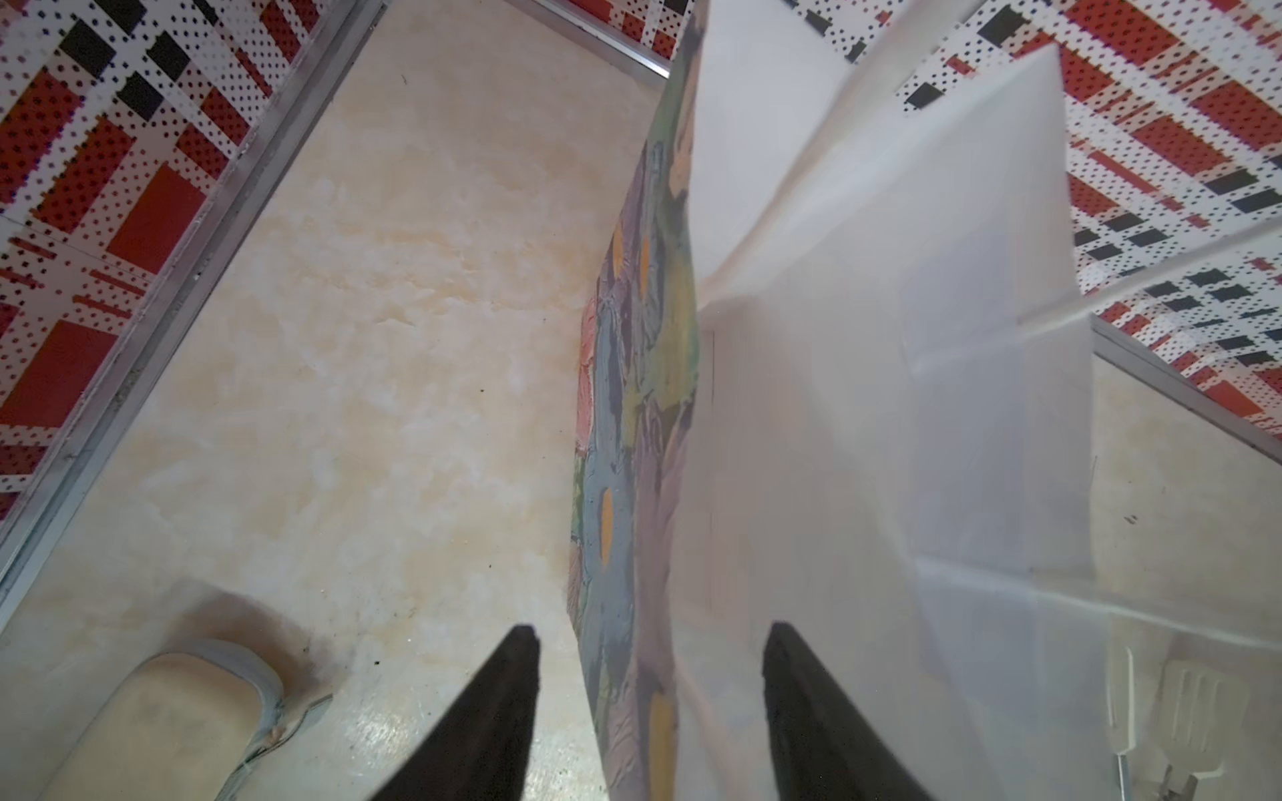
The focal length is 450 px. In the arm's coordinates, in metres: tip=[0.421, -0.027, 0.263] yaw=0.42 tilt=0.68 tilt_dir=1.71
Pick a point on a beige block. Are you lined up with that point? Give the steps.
Beige block: at (159, 728)
Going straight down, the gripper lands at: (571, 531)
Gap right in the image ≈ -0.211 m
Gap up in the image ≈ -0.083 m
Image right, in the arm's axes = (cos(yaw), sin(yaw)) = (cos(0.42), sin(0.42)) = (0.913, 0.408)
Image up, in the arm's axes = (-sin(yaw), cos(yaw)) = (-0.408, 0.913)
Move = gap right · image right + gap up · image up = -0.211 · (0.913, 0.408) + (-0.083) · (-0.408, 0.913) = (-0.159, -0.162) m
Goal = tip + move = (0.421, -0.027) + (-0.159, -0.162) = (0.262, -0.189) m
Length of the move = √((-0.159)² + (-0.162)²) = 0.227 m
Lined up (within 0.02 m)? 0.227 ≥ 0.02, so no
